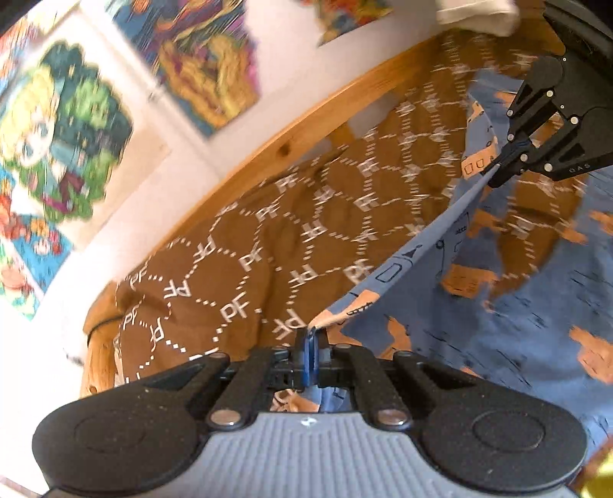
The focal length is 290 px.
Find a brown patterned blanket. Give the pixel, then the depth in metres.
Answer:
(307, 215), 0.403 metres

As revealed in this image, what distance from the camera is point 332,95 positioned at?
46.0cm

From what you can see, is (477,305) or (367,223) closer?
(477,305)

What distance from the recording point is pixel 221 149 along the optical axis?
0.477 m

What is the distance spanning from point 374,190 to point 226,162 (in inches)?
10.88

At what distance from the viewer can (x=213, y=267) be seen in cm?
33.4

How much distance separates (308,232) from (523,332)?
298 mm

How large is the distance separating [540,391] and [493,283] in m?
0.133

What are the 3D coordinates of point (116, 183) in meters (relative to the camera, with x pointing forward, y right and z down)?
(0.410, -0.350, -0.149)

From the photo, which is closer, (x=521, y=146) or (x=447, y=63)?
(x=521, y=146)

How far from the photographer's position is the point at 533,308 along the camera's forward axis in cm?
23.8

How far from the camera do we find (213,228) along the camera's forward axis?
1.228ft

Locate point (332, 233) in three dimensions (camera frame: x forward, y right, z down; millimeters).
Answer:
(383, 30, -45)

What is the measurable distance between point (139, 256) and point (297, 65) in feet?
1.609

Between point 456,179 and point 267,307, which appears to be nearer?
point 267,307

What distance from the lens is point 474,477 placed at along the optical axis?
1.41 inches

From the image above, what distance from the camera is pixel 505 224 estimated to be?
0.298m

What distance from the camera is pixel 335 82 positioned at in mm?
508

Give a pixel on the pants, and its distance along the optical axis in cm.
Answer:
[479, 337], 24.7 cm
